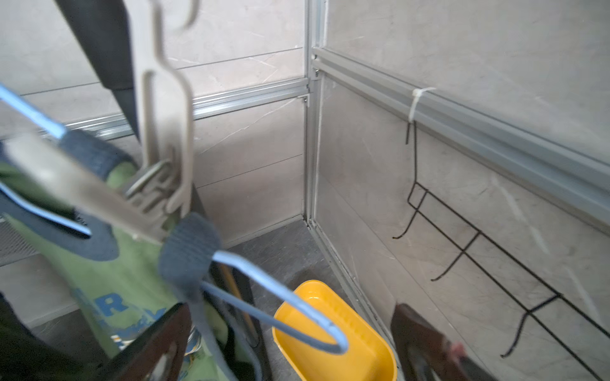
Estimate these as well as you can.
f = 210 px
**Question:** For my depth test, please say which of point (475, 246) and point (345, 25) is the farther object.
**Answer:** point (345, 25)

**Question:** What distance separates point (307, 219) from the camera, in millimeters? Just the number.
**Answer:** 754

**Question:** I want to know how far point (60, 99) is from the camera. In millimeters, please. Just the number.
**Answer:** 344

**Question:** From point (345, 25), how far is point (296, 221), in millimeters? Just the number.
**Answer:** 539

